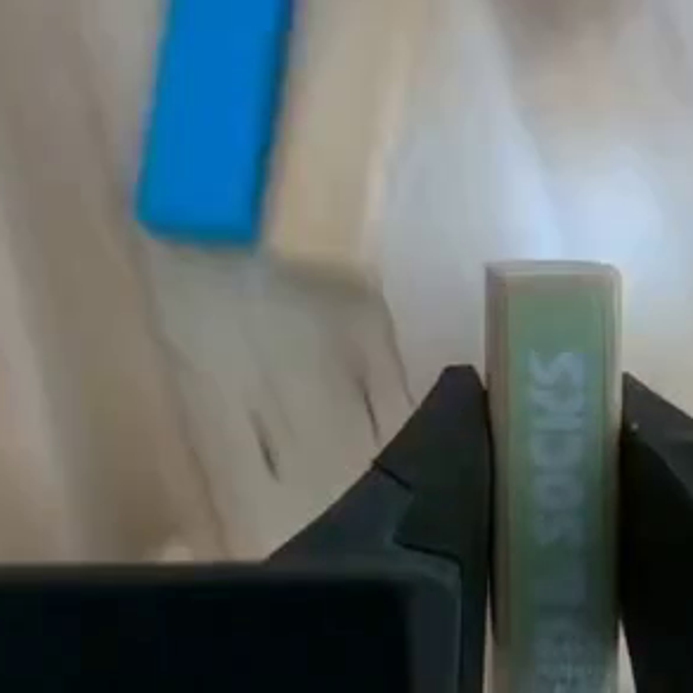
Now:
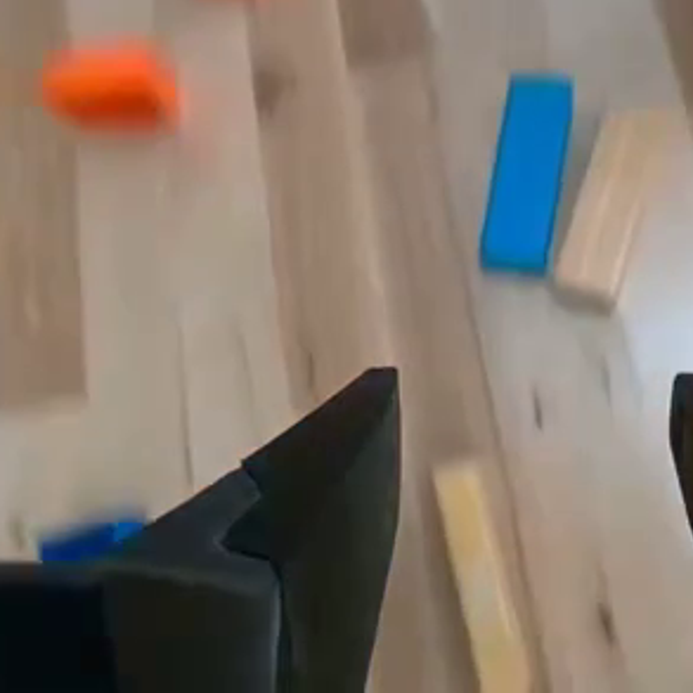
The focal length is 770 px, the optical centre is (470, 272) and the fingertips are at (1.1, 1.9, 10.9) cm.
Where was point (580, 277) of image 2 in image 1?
[311, 247]
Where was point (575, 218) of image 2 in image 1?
[297, 148]
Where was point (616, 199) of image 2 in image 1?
[354, 120]
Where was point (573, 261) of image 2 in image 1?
[298, 219]
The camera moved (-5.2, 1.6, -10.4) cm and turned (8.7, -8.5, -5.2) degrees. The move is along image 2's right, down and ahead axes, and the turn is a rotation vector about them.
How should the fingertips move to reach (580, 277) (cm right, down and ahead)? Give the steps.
Same point in image 1: (311, 247)
Lens distortion: small
Corrected for the turn = (311, 247) rotated by (-8.7, 8.5, 5.2) degrees = (424, 355)
Disparity in x = 424 - 580 = -156 px
Pixels from centre = 424 - 470 = -46 px
Depth = (focal length * move right - pixels from centre * move ahead) / disparity = (770 * (-5.2) - (-46) * (-10.4)) / (-156) = (-4004 - 478.4) / (-156) = -4482.4 / (-156) = 28.7 cm
Right of the camera = (x - centre x) * depth / focal length = (580 - 470) * 28.7 / 770 = 4.1 cm
Down from the camera = (y - centre y) * depth / focal length = (277 - 272) * 28.7 / 770 = 0.2 cm
Offset = (right, down, depth) - fingertips = (4.1, 0.2, 28.7) - (1.1, 1.9, 10.9) = (3.0, -1.7, 17.8) cm
If I closed now, would that point be between the fingertips? no
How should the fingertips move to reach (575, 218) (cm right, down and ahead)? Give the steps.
Same point in image 1: (297, 148)
Lens distortion: small
Corrected for the turn = (297, 148) rotated by (-8.7, 8.5, 5.2) degrees = (422, 258)
Disparity in x = 422 - 575 = -153 px
Pixels from centre = 422 - 470 = -48 px
Depth = (focal length * move right - pixels from centre * move ahead) / disparity = (770 * (-5.2) - (-48) * (-10.4)) / (-153) = (-4004 - 499.2) / (-153) = -4503.2 / (-153) = 29.4 cm
Right of the camera = (x - centre x) * depth / focal length = (575 - 470) * 29.4 / 770 = 4.0 cm
Down from the camera = (y - centre y) * depth / focal length = (218 - 272) * 29.4 / 770 = -2.1 cm
Offset = (right, down, depth) - fingertips = (4.0, -2.1, 29.4) - (1.1, 1.9, 10.9) = (2.9, -4.0, 18.5) cm
If I closed now, would that point be between the fingertips? no
